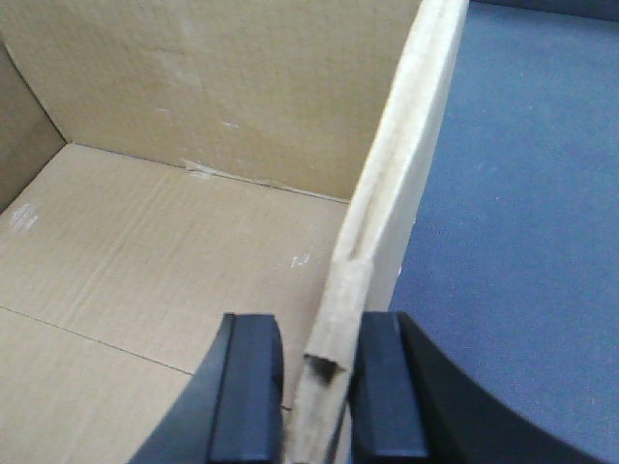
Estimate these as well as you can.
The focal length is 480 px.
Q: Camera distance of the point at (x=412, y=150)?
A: 11.0 centimeters
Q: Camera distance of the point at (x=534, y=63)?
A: 69.0 centimeters
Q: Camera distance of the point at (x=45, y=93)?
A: 36.4 centimeters
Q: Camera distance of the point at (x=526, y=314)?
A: 45.9 centimeters
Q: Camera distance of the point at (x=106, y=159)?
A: 39.8 centimeters
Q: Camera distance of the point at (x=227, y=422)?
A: 7.5 centimeters
